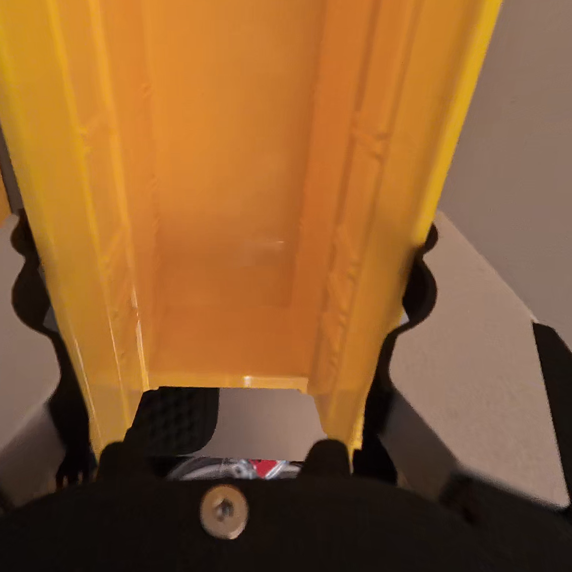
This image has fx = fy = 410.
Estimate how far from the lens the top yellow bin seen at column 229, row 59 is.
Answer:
The camera sees the top yellow bin seen at column 229, row 59 at a depth of 171 mm.
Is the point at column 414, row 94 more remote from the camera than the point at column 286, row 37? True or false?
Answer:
False
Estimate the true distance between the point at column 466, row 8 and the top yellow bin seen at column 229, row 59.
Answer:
The 3D distance between the point at column 466, row 8 and the top yellow bin seen at column 229, row 59 comes to 116 mm.
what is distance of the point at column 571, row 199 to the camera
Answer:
The camera sees the point at column 571, row 199 at a depth of 297 mm.
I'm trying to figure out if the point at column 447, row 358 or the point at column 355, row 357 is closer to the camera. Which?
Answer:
When the point at column 447, row 358 and the point at column 355, row 357 are compared by distance to the camera, the closer is the point at column 447, row 358.
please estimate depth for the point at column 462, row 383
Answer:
The image puts the point at column 462, row 383 at a depth of 78 mm.
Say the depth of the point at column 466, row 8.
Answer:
Relative to the camera, the point at column 466, row 8 sits at a depth of 86 mm.
